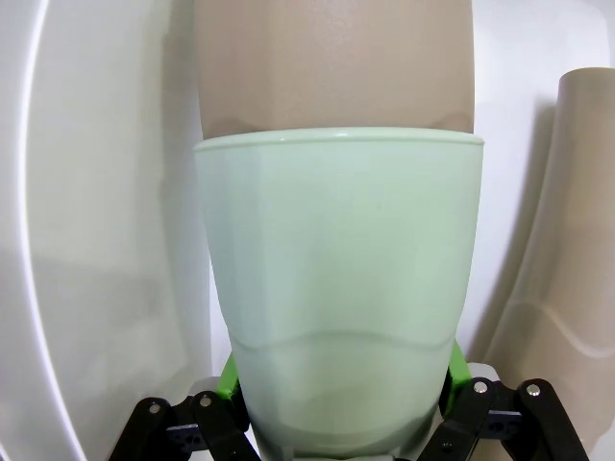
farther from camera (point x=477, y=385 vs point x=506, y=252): point x=506, y=252
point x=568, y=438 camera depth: 6 centimeters
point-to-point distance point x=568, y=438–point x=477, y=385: 4 centimeters
